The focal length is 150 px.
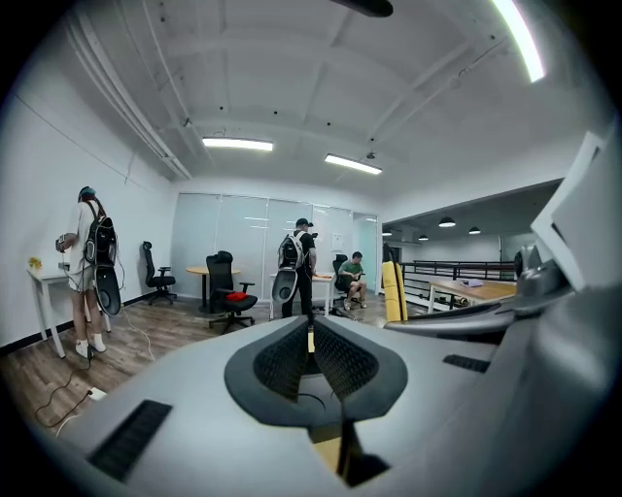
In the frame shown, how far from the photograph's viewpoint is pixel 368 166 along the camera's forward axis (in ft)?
8.59

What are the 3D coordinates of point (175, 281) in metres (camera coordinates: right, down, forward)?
(-2.791, 0.710, 2.372)

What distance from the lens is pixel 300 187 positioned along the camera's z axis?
142.72 inches

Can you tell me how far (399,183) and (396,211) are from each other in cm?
79.4

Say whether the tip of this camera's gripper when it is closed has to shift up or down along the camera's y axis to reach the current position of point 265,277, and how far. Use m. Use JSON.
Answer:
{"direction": "down", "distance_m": 0.634}

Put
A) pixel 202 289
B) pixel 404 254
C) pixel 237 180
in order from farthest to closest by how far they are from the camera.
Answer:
pixel 404 254
pixel 237 180
pixel 202 289

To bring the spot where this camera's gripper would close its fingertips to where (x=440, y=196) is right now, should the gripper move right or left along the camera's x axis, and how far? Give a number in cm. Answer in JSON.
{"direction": "right", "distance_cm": 286.1}

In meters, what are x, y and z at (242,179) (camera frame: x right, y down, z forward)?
(-1.649, -1.654, 3.208)

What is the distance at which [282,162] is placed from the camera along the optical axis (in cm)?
349.6

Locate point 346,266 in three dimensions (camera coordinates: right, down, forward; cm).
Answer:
(81.1, 44.2, 323.2)

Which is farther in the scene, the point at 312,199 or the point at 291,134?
the point at 312,199

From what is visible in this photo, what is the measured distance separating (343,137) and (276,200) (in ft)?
6.94

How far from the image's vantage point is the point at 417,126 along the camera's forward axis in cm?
221.7

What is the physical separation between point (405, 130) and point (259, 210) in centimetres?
382.2

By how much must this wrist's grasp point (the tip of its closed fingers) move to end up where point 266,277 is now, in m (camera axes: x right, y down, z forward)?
(-0.994, 0.634, 3.106)

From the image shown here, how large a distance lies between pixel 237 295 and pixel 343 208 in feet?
10.93

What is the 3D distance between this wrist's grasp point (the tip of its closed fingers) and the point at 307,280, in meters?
1.97

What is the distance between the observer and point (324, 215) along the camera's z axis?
376.4 centimetres

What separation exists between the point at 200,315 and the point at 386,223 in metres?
5.15

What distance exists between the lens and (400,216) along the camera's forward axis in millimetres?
3694

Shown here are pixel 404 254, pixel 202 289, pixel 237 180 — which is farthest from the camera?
pixel 404 254

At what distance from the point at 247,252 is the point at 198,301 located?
1.51 metres

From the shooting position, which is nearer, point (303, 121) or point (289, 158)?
point (303, 121)

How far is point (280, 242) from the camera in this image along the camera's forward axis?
3373 millimetres

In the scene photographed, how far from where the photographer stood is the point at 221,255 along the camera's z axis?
1.84 metres

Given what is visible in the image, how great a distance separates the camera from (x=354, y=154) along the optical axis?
331.2cm

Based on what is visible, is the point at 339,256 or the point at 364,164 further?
the point at 339,256
